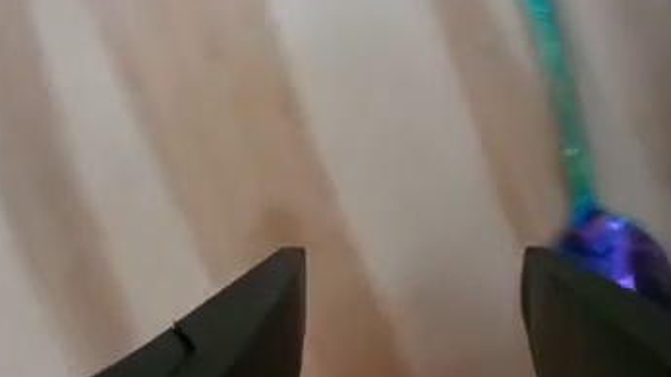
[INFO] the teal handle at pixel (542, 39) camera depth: 17.8 cm
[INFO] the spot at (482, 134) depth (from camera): 18.1 cm
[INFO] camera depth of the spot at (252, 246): 18.1 cm
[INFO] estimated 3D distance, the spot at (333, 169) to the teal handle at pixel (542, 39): 7.2 cm
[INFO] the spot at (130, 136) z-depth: 17.3 cm
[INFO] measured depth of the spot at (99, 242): 17.6 cm
